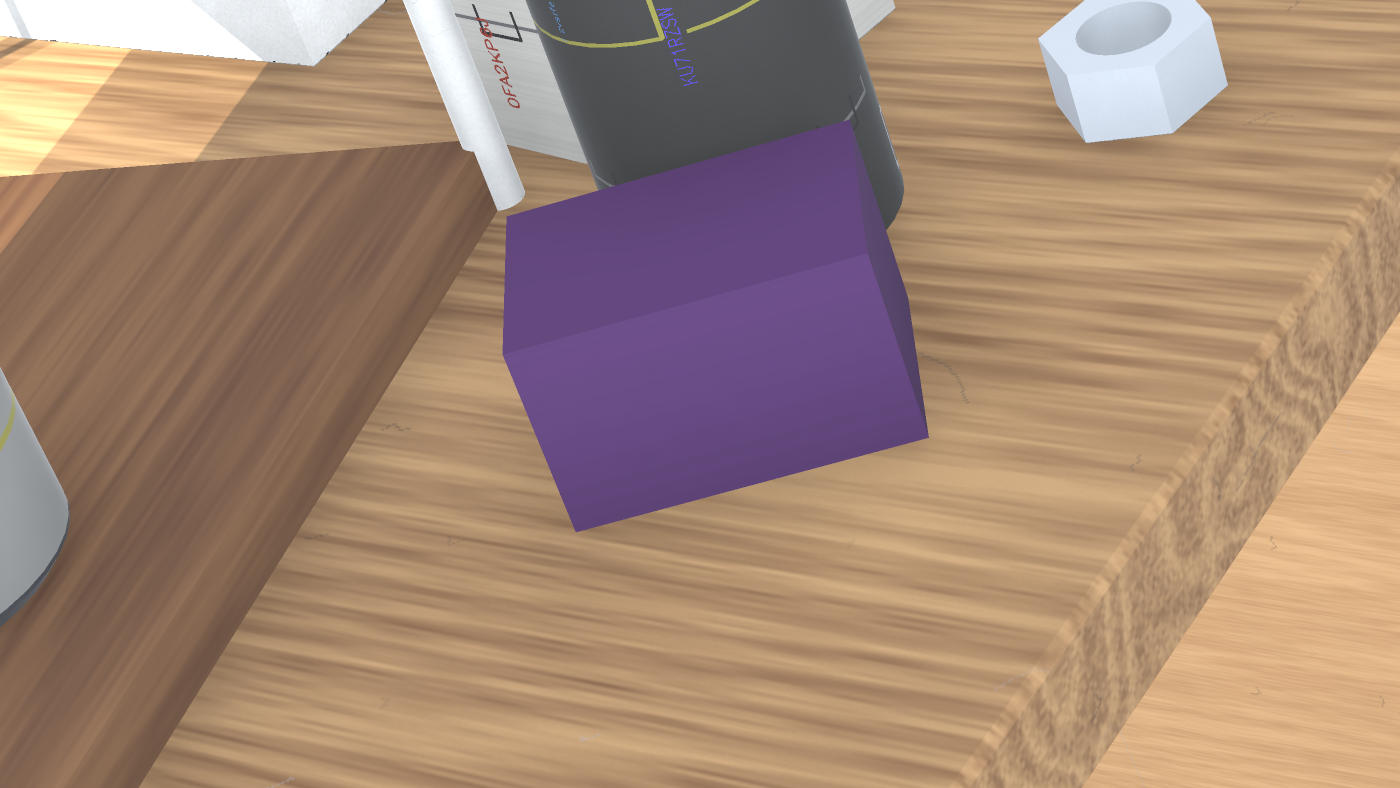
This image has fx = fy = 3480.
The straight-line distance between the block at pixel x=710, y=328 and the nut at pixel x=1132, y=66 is 0.122 meters.
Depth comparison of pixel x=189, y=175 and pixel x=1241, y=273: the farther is pixel x=189, y=175.
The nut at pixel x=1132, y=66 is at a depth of 0.707 meters.
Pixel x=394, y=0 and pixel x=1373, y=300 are 0.296 meters apart.
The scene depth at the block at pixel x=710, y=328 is 0.640 meters.
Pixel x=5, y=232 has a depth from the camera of 0.801 meters.
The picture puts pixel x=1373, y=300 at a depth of 0.680 meters.
